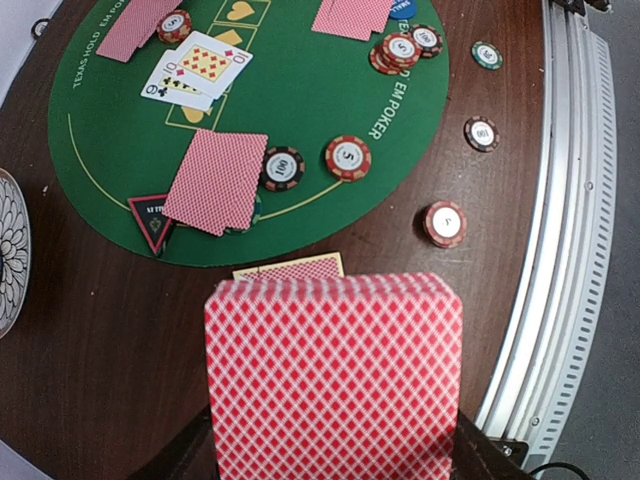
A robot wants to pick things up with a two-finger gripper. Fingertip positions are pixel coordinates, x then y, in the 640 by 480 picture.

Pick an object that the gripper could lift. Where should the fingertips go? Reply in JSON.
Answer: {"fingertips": [[315, 152], [381, 171]]}

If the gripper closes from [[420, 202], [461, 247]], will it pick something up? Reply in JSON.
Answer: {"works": true}

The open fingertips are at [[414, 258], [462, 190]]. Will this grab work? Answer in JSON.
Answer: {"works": true}

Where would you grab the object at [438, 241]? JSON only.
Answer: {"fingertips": [[429, 193], [453, 258]]}

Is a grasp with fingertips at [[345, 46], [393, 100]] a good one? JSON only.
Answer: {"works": false, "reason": "misses"}

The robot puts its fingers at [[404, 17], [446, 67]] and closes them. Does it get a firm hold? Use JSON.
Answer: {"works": true}

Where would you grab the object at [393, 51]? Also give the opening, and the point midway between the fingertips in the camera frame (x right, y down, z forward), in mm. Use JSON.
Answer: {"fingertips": [[383, 32], [434, 67]], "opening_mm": 68, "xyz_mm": [85, -213, 308]}

